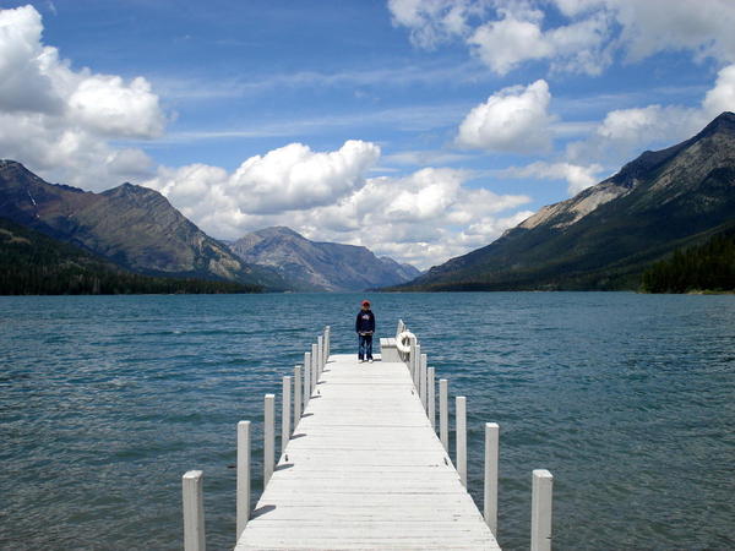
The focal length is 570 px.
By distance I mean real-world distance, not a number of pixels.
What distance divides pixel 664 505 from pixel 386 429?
713 centimetres

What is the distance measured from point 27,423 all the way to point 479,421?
57.6ft

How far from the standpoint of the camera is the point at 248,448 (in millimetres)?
10195

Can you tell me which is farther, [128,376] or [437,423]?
[128,376]

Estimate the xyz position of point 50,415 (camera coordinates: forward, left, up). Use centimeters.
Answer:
(2316, 1296, -574)

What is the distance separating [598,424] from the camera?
70.8 ft

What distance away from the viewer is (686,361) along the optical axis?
126 ft

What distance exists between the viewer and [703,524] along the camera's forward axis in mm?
12703

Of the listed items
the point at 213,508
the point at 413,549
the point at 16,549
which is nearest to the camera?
the point at 413,549

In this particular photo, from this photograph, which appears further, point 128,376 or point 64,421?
point 128,376

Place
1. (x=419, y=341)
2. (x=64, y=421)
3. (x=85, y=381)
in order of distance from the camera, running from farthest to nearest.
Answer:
(x=419, y=341)
(x=85, y=381)
(x=64, y=421)

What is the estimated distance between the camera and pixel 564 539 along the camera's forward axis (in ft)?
40.0

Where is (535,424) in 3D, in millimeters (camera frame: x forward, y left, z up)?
(21672, -6454, -5703)

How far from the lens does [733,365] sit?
1417 inches

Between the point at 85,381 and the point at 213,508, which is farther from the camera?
the point at 85,381

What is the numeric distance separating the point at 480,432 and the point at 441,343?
111 ft

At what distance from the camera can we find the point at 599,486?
1495 centimetres

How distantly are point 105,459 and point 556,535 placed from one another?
13.2m

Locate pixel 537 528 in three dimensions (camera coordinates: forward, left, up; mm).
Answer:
(7766, -2329, -3473)

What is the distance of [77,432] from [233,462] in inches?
287

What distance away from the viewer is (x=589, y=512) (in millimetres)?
13438

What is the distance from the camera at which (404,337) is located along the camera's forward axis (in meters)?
27.6

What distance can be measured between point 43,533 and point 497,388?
73.3ft
